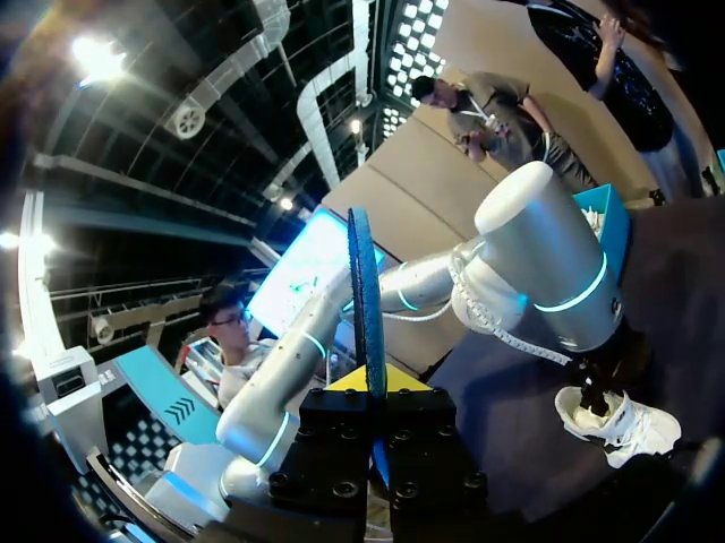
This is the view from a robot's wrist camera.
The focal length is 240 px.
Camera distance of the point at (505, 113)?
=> approx. 2.9ft
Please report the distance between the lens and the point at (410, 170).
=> approx. 7.1ft
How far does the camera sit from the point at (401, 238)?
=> approx. 6.8ft
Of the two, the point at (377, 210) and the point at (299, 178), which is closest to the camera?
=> the point at (377, 210)
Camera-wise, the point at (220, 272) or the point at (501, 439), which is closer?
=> the point at (501, 439)
